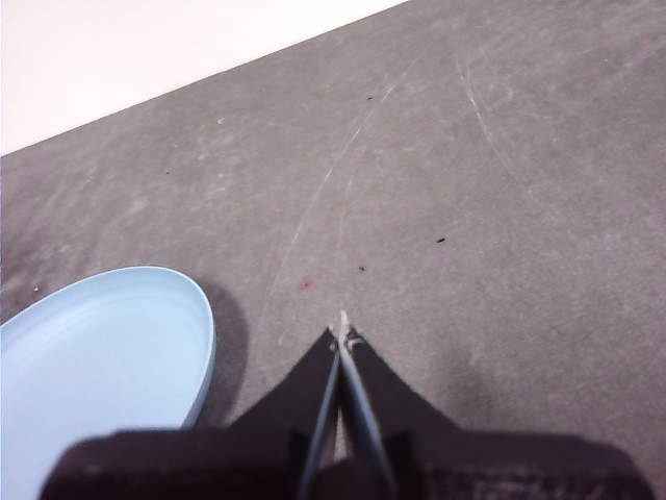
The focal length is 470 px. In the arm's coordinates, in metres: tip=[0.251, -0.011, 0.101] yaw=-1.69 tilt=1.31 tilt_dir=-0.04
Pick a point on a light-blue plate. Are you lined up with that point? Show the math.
Light-blue plate: pixel (111, 354)
Spot straight below the gripper: (404, 496)
Offset right in the picture ≈ -0.175 m
Offset up in the picture ≈ 0.107 m
Picture right, in the arm's axes = (cos(yaw), sin(yaw)) = (cos(-1.69), sin(-1.69)) = (-0.119, -0.993)
Picture up, in the arm's axes = (-sin(yaw), cos(yaw)) = (0.993, -0.119)
Move = offset right × picture right + offset up × picture up = -0.175 × (-0.119, -0.993) + 0.107 × (0.993, -0.119) = (0.127, 0.161) m
Goal = tip + move = (0.251, -0.011) + (0.127, 0.161) = (0.378, 0.150) m
Distance to move = √(0.127² + 0.161²) = 0.205 m
Lined up (within 0.02 m)? 0.205 ≥ 0.02, so no
